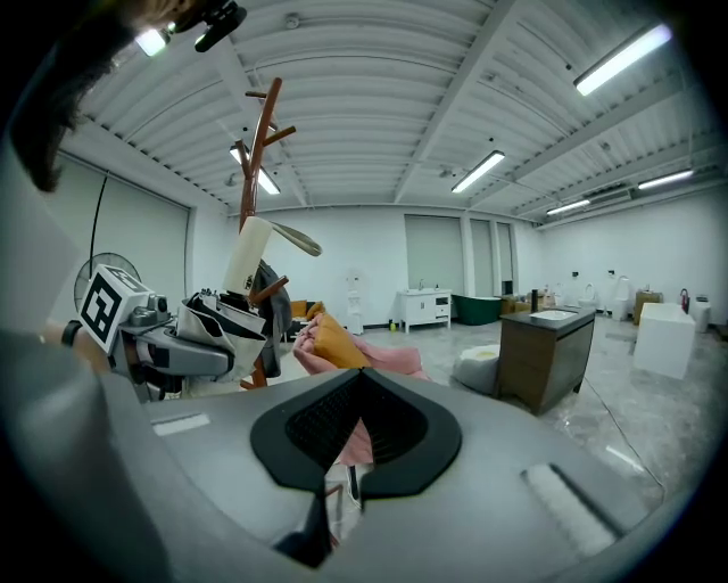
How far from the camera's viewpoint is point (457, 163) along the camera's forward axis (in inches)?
85.81

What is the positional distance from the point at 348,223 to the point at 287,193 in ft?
4.571

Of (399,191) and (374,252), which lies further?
(374,252)

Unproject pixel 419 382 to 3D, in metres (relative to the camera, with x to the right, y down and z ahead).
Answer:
(0.030, 0.055, 0.087)

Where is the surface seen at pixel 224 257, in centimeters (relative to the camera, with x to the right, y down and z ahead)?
(-312.9, -58.0, 317.2)

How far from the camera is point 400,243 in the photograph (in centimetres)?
352.6

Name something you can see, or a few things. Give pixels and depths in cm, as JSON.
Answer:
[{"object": "stand", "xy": [261, 149], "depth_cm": 31.9}, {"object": "umbrella", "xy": [222, 323], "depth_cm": 13.8}]

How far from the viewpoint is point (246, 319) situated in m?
0.158

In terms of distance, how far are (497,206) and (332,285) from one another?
4.450 meters

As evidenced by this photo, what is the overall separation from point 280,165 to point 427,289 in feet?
10.878

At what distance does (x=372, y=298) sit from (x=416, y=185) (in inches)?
93.78

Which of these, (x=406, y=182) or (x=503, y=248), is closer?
(x=406, y=182)

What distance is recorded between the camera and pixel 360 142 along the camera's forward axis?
73.57 inches

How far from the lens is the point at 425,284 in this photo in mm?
3632

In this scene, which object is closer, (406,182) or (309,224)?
(406,182)

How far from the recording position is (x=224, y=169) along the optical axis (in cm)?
193.2

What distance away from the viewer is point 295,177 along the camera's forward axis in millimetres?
2434

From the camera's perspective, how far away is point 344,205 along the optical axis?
342.6 centimetres
